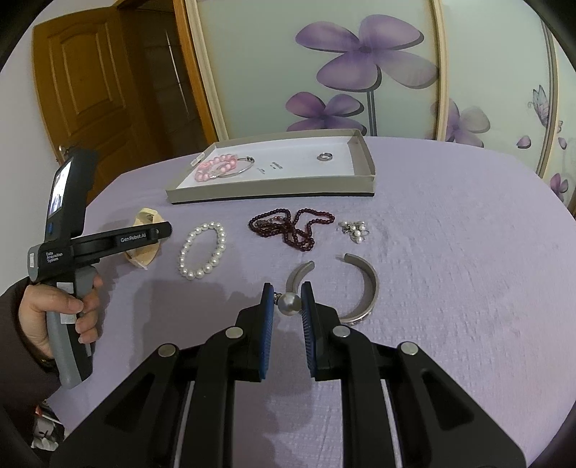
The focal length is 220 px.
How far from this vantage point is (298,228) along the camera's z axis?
0.750 feet

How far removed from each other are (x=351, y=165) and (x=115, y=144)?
1.58 m

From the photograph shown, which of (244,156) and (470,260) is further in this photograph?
(244,156)

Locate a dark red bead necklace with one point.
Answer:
(292,227)

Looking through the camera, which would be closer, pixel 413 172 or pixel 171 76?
pixel 413 172

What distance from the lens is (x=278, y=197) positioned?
0.908ft

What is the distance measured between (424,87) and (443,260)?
712mm

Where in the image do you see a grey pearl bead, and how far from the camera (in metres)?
(289, 302), 0.117 metres

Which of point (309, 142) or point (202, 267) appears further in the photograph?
point (309, 142)

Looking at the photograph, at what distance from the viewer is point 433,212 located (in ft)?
0.70

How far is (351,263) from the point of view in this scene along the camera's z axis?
0.605 feet

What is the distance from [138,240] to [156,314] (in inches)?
2.80

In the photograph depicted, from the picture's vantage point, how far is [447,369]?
0.331 feet

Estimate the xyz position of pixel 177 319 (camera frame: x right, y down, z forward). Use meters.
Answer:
(-0.096, 0.075, 0.167)

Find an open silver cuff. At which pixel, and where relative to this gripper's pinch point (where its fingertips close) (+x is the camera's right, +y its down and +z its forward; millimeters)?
[346, 288], offset (45, 7, 39)

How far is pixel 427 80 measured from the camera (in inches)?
19.90

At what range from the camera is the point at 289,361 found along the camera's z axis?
13.3 cm

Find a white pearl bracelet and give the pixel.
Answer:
(202, 250)

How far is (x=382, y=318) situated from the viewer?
14.4cm

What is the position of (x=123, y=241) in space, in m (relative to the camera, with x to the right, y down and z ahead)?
(-0.145, 0.007, 0.156)

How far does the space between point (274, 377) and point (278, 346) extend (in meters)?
0.02
